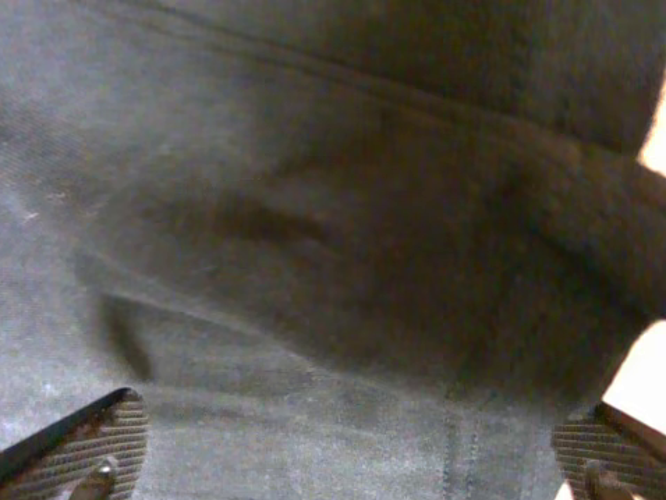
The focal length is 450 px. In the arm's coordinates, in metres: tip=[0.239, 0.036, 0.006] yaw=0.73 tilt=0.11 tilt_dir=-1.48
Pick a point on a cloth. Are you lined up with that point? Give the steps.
Cloth: pixel (296, 213)
Spot straight below the gripper: (353, 370)
Offset right in the image ≈ -0.012 m
Offset up in the image ≈ 0.039 m
Image right, in the arm's axes = (cos(yaw), sin(yaw)) = (cos(0.73), sin(0.73)) = (0.745, 0.667)
Image up, in the arm's axes = (-sin(yaw), cos(yaw)) = (-0.667, 0.745)
Move = offset right · image right + offset up · image up = -0.012 · (0.745, 0.667) + 0.039 · (-0.667, 0.745) = (-0.035, 0.021) m
New position = tip + move = (0.239, 0.036) + (-0.035, 0.021) = (0.204, 0.057) m
Length of the move = √((-0.035)² + 0.021²) = 0.041 m
Lined up (within 0.02 m)? 0.041 ≥ 0.02, so no
